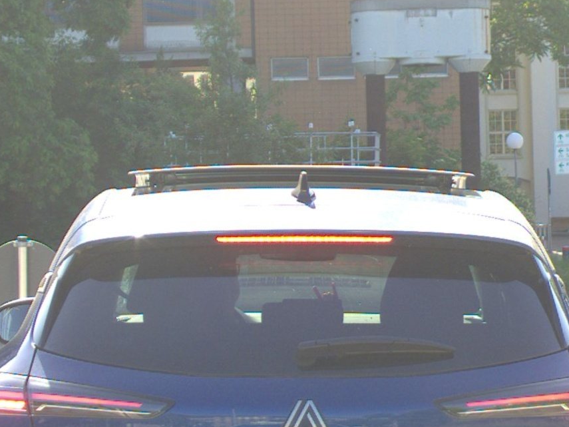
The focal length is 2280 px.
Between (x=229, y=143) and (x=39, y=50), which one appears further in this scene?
(x=39, y=50)

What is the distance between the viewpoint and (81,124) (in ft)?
180

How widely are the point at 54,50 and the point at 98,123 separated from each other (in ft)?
7.38

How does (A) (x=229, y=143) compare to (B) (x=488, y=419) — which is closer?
(B) (x=488, y=419)

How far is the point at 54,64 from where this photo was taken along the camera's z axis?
5376cm

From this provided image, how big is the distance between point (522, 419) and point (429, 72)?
6257cm

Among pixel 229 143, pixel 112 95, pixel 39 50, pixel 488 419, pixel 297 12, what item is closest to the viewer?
pixel 488 419

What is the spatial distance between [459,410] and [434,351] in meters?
0.14

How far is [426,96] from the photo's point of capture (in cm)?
6838

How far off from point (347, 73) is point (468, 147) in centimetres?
1234

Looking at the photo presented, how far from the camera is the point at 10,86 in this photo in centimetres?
5276

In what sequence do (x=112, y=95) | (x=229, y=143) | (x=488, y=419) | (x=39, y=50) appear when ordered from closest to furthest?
(x=488, y=419), (x=229, y=143), (x=39, y=50), (x=112, y=95)

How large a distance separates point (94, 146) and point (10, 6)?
383cm

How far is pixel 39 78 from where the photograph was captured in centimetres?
5296

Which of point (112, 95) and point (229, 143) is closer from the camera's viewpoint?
point (229, 143)

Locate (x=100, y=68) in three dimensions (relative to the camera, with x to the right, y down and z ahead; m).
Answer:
(-5.16, -4.04, 64.37)

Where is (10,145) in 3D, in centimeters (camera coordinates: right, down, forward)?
(-638, -157, 5359)

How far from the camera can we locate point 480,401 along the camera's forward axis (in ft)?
16.1

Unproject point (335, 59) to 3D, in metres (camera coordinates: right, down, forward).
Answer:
(1.76, -5.32, 79.59)

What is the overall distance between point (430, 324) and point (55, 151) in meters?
49.1

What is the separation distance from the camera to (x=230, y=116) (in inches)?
1616

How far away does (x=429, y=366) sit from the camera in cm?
495

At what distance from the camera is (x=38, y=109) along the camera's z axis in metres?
53.0
